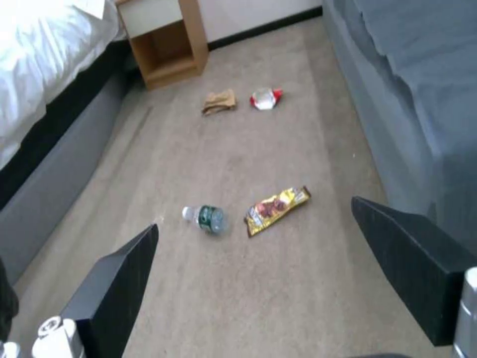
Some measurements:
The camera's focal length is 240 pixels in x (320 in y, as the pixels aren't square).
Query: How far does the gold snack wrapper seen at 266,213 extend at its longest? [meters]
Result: 0.202 m, roughly.
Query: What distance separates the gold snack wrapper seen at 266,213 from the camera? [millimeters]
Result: Around 738 mm.
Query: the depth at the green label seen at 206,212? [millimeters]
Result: That's 730 mm.
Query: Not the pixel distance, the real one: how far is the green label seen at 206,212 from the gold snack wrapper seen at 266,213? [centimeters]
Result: About 17.9 cm apart.
